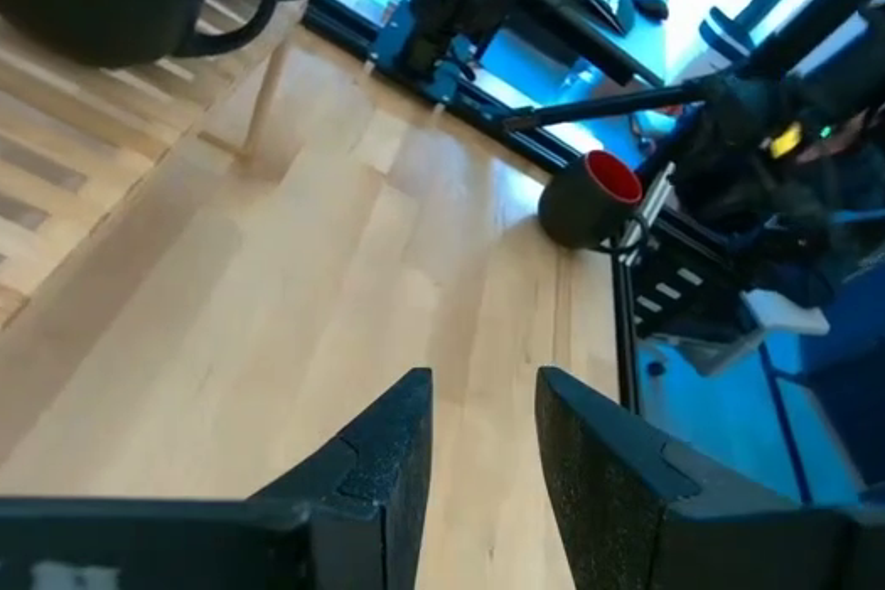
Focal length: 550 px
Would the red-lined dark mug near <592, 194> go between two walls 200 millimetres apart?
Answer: Yes.
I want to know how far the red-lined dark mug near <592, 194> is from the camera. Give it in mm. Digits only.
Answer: 636
